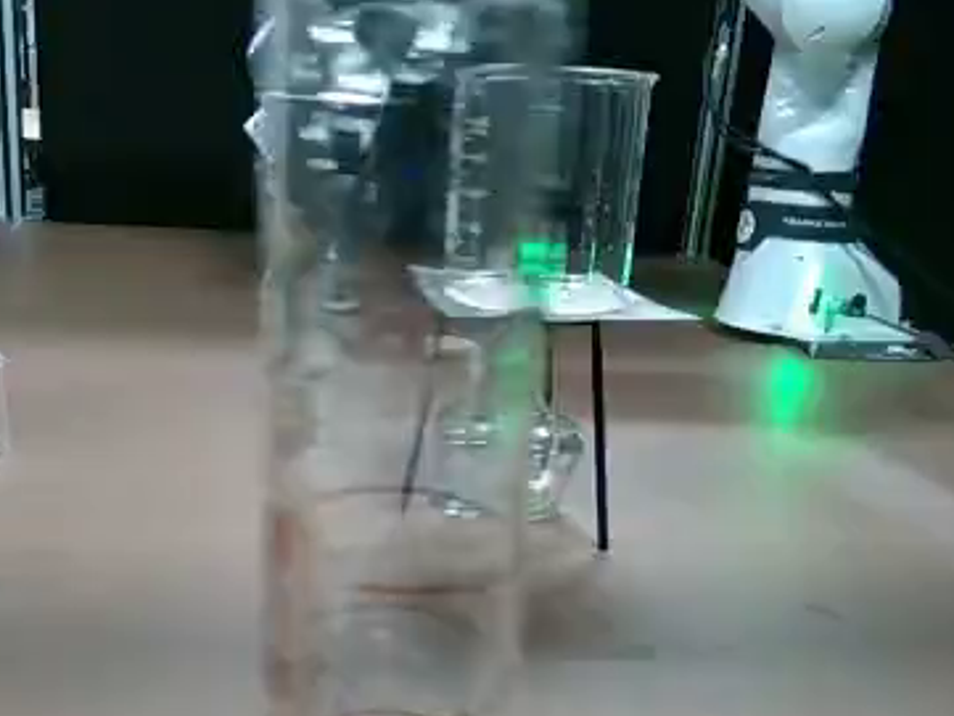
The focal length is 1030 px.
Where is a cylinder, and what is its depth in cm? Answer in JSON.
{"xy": [392, 524], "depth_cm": 11.9}
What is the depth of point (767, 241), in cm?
112.2
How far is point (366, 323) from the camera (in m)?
0.114
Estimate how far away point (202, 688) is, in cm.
40.9
